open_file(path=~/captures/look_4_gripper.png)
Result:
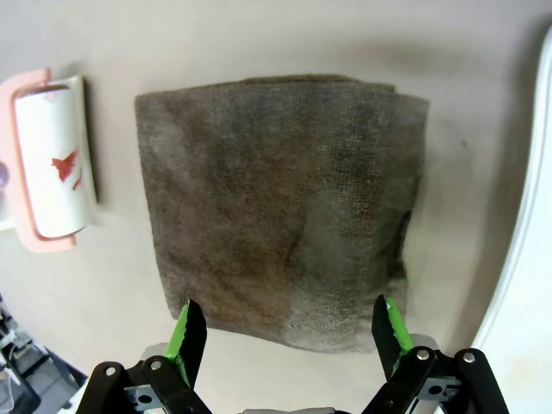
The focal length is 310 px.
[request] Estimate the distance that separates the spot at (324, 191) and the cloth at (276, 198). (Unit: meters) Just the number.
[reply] 0.027
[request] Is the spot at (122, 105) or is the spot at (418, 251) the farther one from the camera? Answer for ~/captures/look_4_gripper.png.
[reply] spot at (122, 105)
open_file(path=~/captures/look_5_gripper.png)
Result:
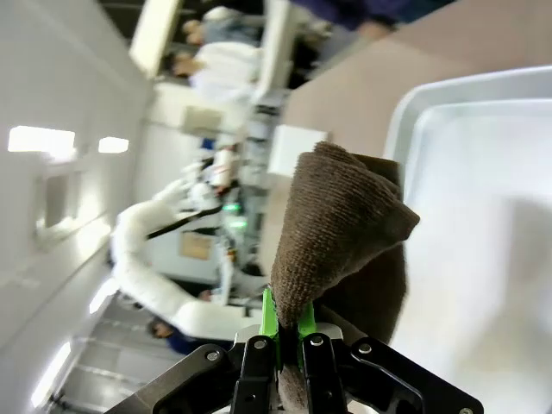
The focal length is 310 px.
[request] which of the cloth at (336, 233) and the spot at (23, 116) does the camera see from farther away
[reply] spot at (23, 116)
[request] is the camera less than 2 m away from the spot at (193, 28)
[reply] no
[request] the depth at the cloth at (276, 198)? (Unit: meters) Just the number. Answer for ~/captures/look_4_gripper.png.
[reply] 0.166
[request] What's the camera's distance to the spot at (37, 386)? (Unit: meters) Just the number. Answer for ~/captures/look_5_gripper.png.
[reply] 2.157
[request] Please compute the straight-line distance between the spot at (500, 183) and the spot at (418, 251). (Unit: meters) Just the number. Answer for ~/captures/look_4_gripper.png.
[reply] 0.059
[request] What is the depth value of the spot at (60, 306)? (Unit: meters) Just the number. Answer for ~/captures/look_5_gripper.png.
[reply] 2.832
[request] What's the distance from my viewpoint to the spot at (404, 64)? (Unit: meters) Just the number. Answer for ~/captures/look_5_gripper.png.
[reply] 0.378
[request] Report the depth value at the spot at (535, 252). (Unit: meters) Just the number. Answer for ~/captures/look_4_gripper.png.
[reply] 0.134
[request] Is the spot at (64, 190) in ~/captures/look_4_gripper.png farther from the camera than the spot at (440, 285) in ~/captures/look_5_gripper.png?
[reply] no
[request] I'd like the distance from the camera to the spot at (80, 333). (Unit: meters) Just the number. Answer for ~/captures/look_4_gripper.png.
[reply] 0.342
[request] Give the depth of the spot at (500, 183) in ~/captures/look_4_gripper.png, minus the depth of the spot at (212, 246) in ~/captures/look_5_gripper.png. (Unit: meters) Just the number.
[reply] -3.072
